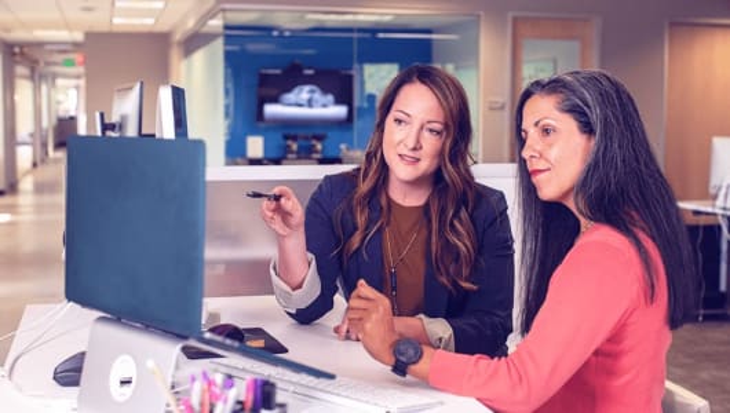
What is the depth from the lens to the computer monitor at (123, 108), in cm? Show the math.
Opposite edges: (135, 81), (135, 136)
Physical span across the line of sight ~ 16.7 cm
Span in the image = 136 - 81 = 55 px
Focal length ~ 910 px
Depth = focal length * physical span / span in the image = 910 * 16.7 / 55 = 276.3 cm
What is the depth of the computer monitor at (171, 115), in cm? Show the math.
Opposite edges: (171, 84), (171, 139)
Physical span across the line of sight ~ 13.0 cm
Span in the image = 139 - 84 = 55 px
Depth = focal length * physical span / span in the image = 910 * 13.0 / 55 = 215.1 cm
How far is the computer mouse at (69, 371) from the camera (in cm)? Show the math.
Opposite edges: (77, 352), (77, 386)
Physical span across the line of sight ~ 6.7 cm
Span in the image = 386 - 352 = 34 px
Depth = focal length * physical span / span in the image = 910 * 6.7 / 34 = 179.3 cm
